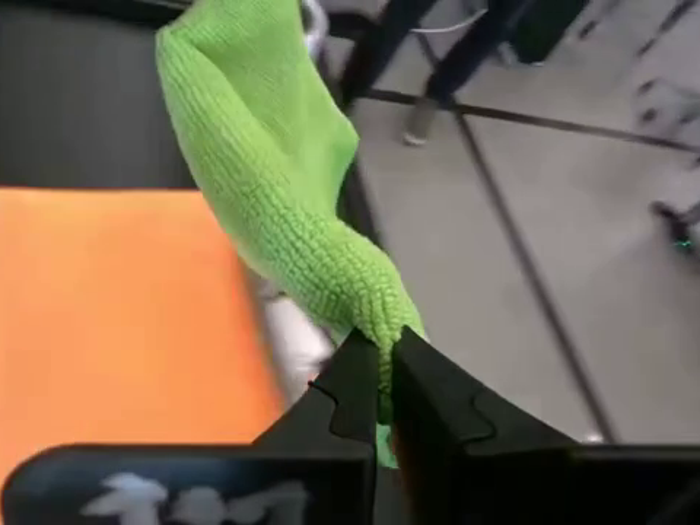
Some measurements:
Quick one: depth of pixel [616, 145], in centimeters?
Looks like 240.8cm.

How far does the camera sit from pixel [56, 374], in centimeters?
Roughly 23.9cm from the viewpoint.

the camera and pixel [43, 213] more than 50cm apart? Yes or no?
no

